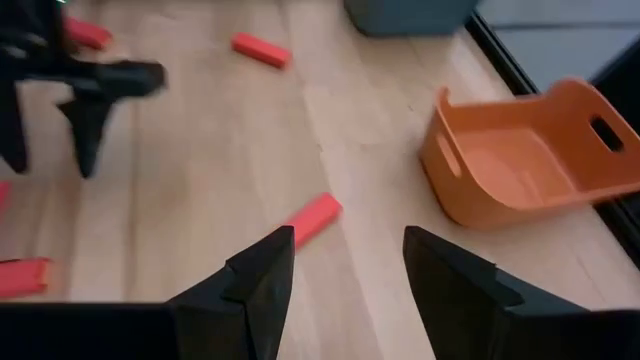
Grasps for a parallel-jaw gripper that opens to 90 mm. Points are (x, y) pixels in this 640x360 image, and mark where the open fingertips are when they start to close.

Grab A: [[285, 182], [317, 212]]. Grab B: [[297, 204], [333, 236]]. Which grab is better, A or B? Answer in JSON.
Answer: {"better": "B", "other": "finger_hits_object"}

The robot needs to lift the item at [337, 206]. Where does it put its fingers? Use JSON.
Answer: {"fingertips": [[298, 203], [330, 236]]}

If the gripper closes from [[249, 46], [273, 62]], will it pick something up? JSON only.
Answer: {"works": false, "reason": "too_narrow"}

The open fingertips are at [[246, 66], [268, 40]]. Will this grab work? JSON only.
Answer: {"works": true}

